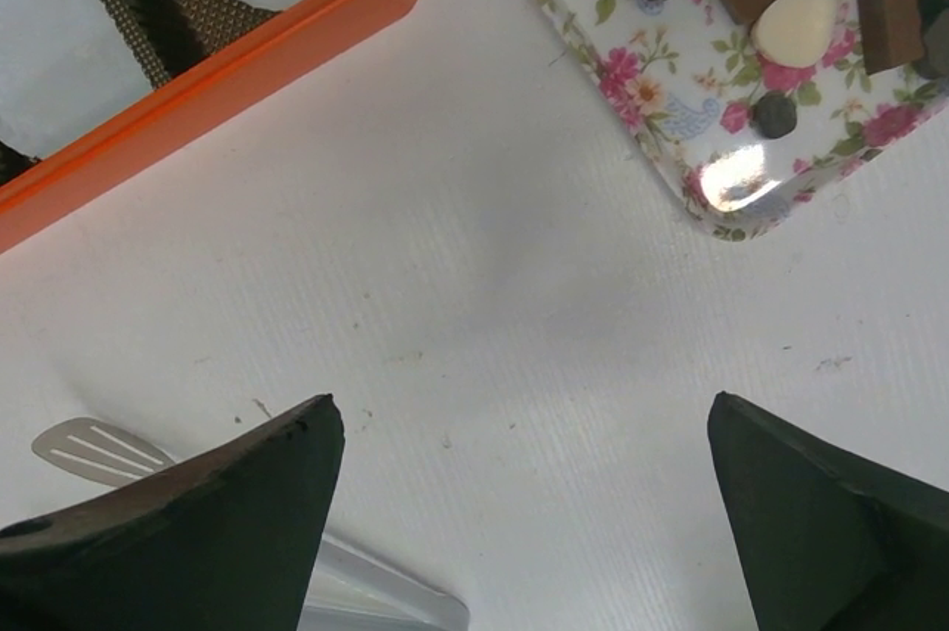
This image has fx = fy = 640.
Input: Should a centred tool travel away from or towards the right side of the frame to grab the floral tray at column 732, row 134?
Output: Towards.
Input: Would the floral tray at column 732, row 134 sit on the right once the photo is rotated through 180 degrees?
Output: No.
